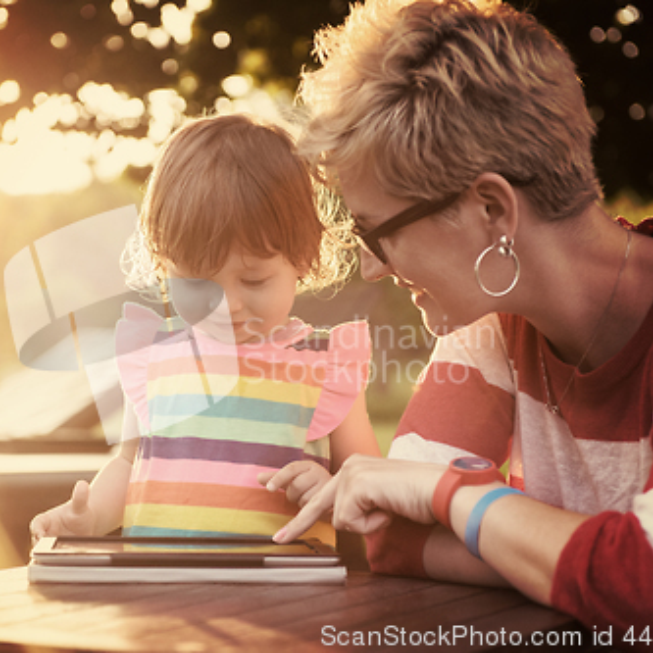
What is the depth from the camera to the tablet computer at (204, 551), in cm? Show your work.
Opposite edges: (30, 553), (334, 551)
Real size parallel to the image plane ~ 21.4 cm
Size in the image = sqrt((334 - 30)**2 + (553 - 551)**2) = 304 px
Focal length ~ 2520 px
Distance from the camera = focal length * real size / size in the image = 2520 * 21.4 / 304 = 177.4 cm
